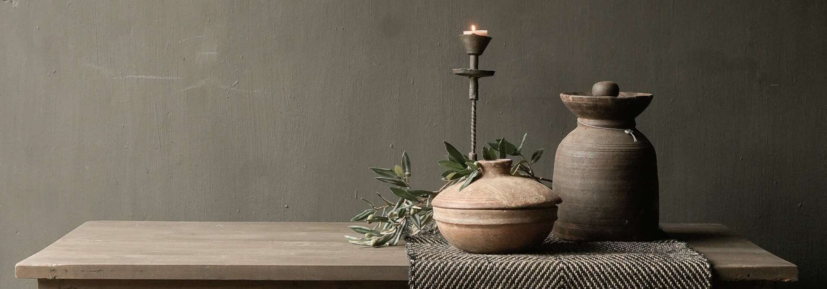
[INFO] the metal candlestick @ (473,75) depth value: 1.9 meters
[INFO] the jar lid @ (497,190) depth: 1.7 meters
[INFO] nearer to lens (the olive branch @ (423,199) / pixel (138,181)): The olive branch @ (423,199)
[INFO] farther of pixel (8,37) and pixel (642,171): Pixel (8,37)
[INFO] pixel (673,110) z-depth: 2.2 meters
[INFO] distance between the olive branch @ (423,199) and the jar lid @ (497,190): 0.2 meters
